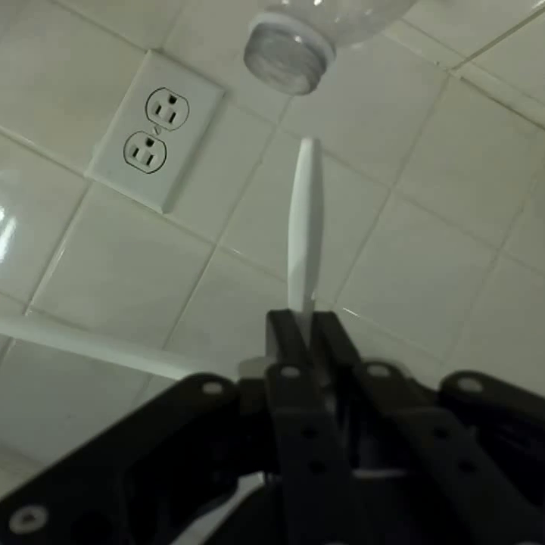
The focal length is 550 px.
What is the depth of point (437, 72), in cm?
46.9
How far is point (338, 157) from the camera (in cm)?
46.1
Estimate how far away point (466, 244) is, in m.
0.476
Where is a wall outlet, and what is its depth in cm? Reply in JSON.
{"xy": [155, 129], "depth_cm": 44.0}
